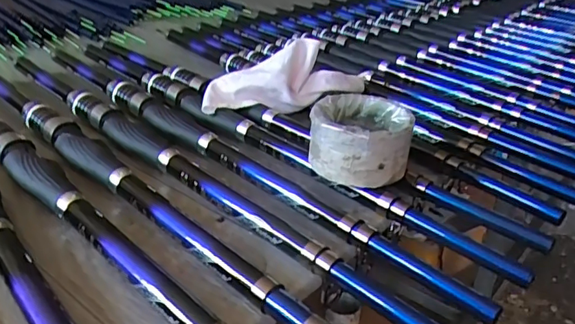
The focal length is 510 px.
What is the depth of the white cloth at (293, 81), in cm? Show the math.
Edge pixels: (206, 114), (345, 73)
Physical span ~ 15.7 cm
Span in the image = sqrt((345 - 206)**2 + (114 - 73)**2) = 145 px
Distance from the camera = focal length * physical span / span in the image = 510 * 15.7 / 145 = 55.2 cm
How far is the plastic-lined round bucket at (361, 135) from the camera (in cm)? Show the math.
Edge pixels: (310, 140), (411, 139)
Physical span ~ 8.4 cm
Span in the image = sqrt((411 - 310)**2 + (140 - 139)**2) = 101 px
Distance from the camera = focal length * physical span / span in the image = 510 * 8.4 / 101 = 42.4 cm
